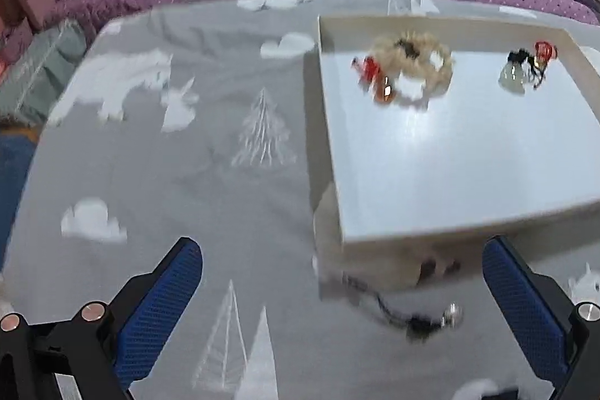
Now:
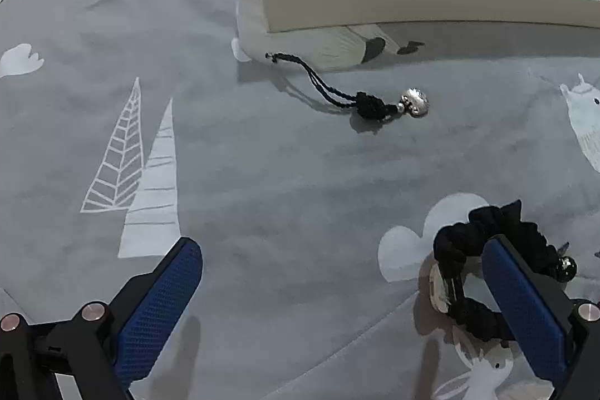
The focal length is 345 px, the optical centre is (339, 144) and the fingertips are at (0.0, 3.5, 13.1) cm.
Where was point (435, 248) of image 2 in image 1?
out of view
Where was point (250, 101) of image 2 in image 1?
[330, 316]
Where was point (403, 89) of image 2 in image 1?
[445, 306]
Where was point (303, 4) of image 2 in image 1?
[375, 244]
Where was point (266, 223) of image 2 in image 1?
out of view
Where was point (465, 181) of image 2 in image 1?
[484, 372]
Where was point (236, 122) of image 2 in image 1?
[320, 332]
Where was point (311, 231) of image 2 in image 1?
out of view
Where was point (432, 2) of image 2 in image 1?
[477, 232]
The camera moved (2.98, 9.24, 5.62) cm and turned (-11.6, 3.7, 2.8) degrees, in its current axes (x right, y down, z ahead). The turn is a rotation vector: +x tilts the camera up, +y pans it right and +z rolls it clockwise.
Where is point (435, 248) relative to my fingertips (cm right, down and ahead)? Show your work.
Same point in image 1: out of view, so can't triangulate
Depth: about 13.4 cm
Right of the camera: about 3.9 cm
Down from the camera: about 4.3 cm
Offset = (right, down, depth) - fingertips = (3.9, 4.3, 13.4) - (0.0, 3.5, 13.1) = (3.9, 0.8, 0.3) cm
Between the fingers? maybe
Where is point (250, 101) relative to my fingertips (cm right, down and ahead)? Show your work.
Same point in image 1: (330, 316)
Lens distortion: too large to triangulate
Depth: about 17.0 cm
Right of the camera = (x - centre x) * depth / focal length = (250 - 339) * 17.0 / 345 = -4.4 cm
Down from the camera = (y - centre y) * depth / focal length = (101 - 144) * 17.0 / 345 = -2.1 cm
Offset = (right, down, depth) - fingertips = (-4.4, -2.1, 17.0) - (0.0, 3.5, 13.1) = (-4.4, -5.6, 3.9) cm
Between the fingers? no
